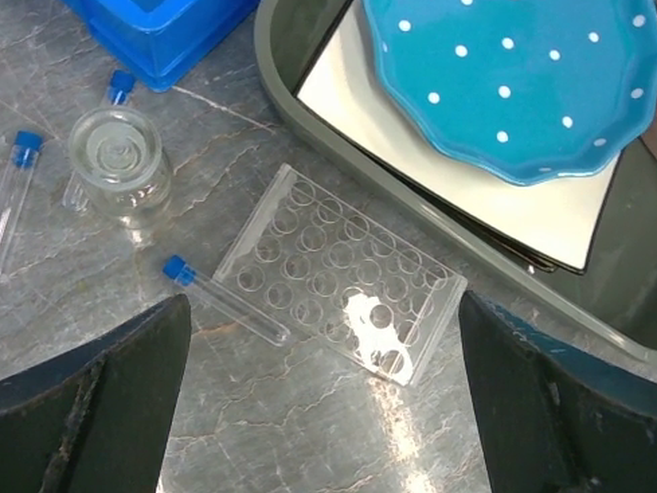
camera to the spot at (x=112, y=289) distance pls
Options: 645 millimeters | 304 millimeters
304 millimeters
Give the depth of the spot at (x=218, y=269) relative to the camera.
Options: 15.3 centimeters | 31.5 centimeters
31.5 centimeters
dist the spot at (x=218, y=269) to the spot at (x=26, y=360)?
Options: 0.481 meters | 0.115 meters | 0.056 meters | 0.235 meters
0.115 meters
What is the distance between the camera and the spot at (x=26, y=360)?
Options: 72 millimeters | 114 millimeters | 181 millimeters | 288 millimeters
288 millimeters
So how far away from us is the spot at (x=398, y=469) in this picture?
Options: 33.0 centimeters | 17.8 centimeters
33.0 centimeters
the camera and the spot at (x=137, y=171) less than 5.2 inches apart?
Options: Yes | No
No
